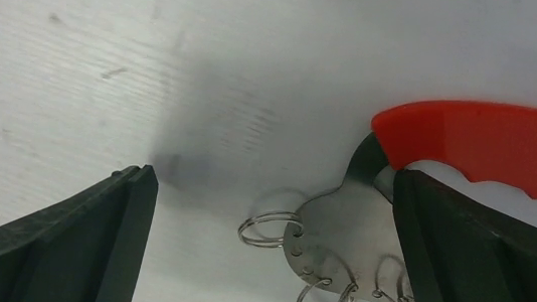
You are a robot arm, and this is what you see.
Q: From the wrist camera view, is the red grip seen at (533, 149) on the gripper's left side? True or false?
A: False.
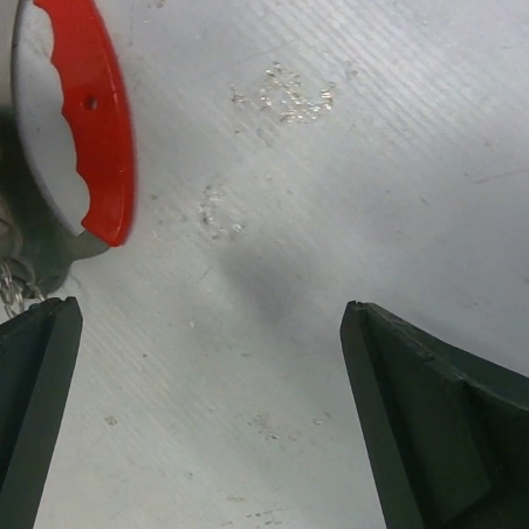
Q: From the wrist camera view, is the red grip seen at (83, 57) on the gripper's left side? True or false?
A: True.
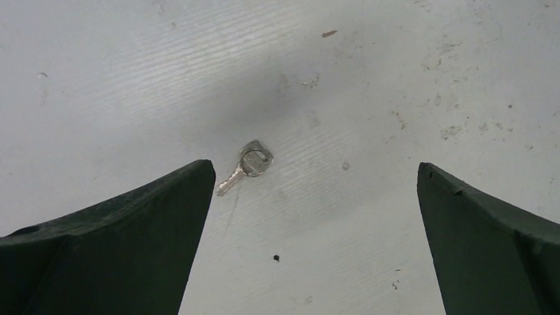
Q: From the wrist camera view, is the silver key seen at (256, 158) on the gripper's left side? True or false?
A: True.
